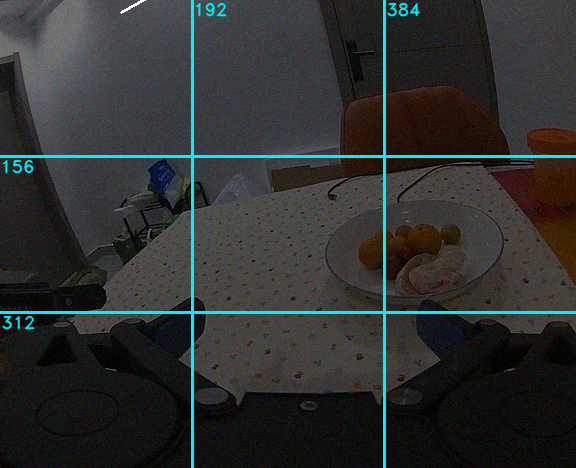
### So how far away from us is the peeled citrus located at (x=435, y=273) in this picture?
0.303 meters.

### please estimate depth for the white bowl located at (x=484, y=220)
0.351 meters.

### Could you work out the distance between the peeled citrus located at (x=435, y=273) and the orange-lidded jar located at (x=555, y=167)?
0.288 meters.

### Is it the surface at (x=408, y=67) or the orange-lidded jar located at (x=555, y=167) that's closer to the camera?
The orange-lidded jar located at (x=555, y=167).

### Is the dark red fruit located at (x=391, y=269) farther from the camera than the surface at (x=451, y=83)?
No.

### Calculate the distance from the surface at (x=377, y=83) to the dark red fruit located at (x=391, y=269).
1.570 meters.

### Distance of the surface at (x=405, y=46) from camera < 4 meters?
Yes.

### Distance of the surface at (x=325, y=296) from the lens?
0.365 meters.

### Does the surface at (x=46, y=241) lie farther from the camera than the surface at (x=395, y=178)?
Yes.

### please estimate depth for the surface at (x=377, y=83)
1.616 meters.

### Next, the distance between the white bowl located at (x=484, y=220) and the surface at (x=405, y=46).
1.546 meters.

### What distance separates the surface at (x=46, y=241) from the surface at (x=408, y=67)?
2.972 meters.

